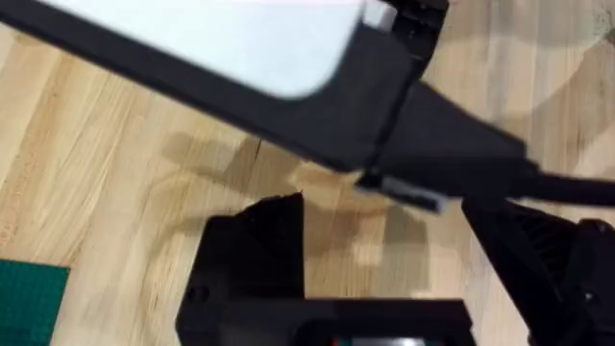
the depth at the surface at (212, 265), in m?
0.10 m
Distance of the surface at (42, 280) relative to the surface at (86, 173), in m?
0.10 m
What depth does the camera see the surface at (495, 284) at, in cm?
34 cm
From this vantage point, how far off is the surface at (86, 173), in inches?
13 in
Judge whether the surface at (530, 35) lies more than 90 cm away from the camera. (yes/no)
No
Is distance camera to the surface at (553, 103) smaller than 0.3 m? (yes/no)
No
